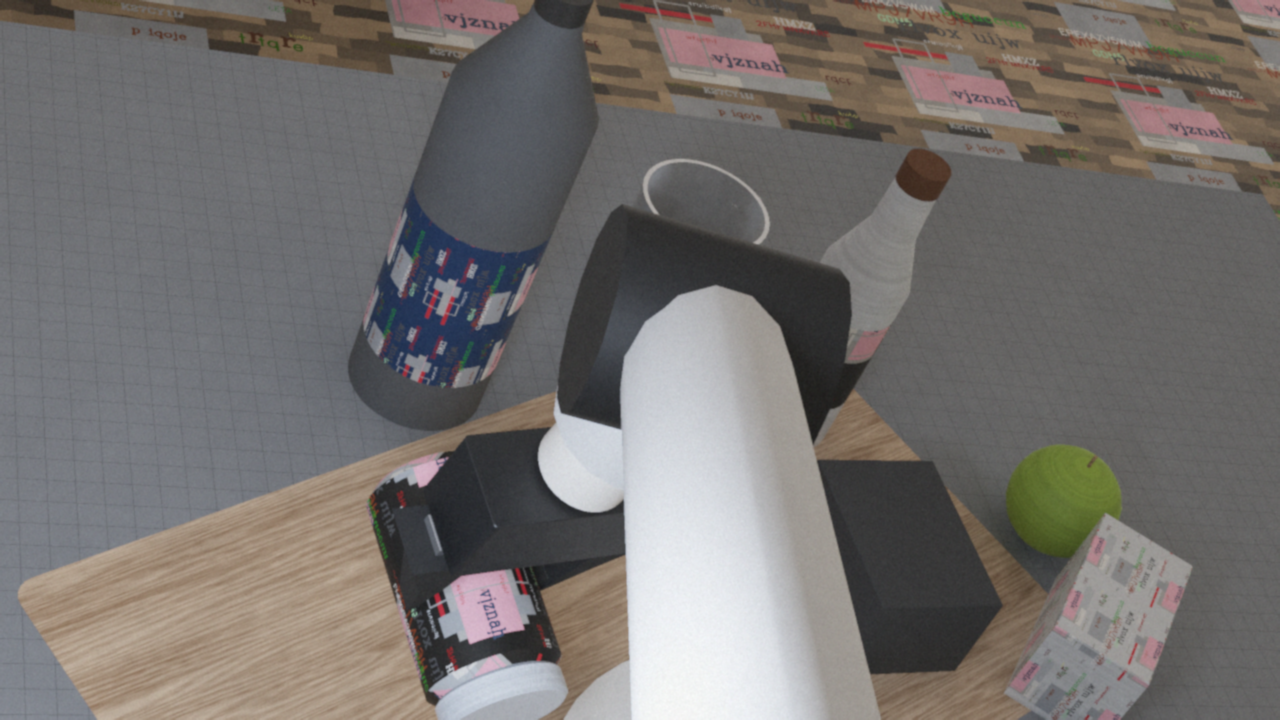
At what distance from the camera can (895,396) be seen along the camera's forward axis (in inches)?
58.24

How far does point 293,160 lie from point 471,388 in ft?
0.837

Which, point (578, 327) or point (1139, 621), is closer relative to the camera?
point (578, 327)

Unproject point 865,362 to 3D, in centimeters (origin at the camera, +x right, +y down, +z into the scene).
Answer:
(14.8, 0.2, 135.8)

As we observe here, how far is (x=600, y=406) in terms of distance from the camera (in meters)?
0.811

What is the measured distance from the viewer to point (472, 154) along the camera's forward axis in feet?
3.784

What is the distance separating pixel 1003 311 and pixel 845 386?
0.278 metres

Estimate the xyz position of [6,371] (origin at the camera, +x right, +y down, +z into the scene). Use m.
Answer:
(-0.370, 0.007, 1.211)

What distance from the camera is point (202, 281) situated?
1319 millimetres

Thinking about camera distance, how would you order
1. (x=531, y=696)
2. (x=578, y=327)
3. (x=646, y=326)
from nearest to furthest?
(x=646, y=326) < (x=578, y=327) < (x=531, y=696)

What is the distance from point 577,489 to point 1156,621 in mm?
540

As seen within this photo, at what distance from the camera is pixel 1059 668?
1.277m

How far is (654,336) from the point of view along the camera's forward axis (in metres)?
0.772

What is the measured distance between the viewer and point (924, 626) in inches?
49.34

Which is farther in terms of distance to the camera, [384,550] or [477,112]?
[477,112]

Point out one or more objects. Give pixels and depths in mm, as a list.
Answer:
- box (907, 565): 1256 mm

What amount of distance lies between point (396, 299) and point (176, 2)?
4.595 ft

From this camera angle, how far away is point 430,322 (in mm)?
1233
